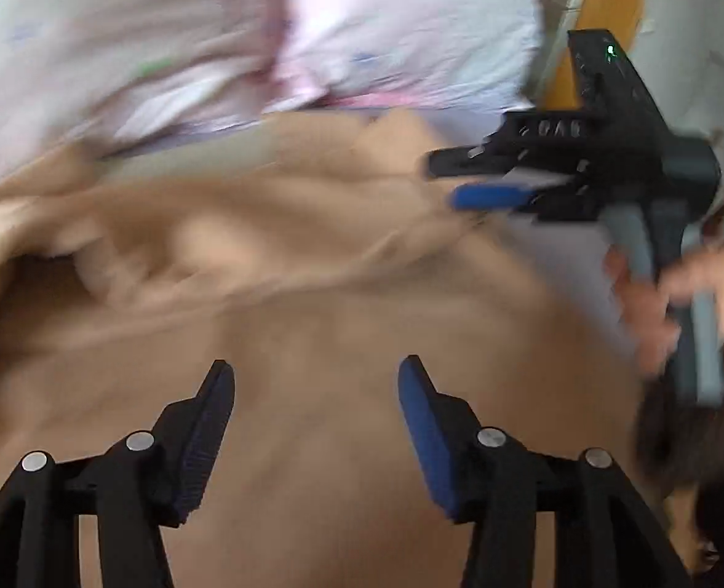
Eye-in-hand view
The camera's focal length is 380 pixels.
pixel <139, 400> camera distance (cm) = 14
viewer distance to pixel <332, 374> (cm) = 17
more remote of pixel <146, 475> and pixel <293, 96> = pixel <293, 96>
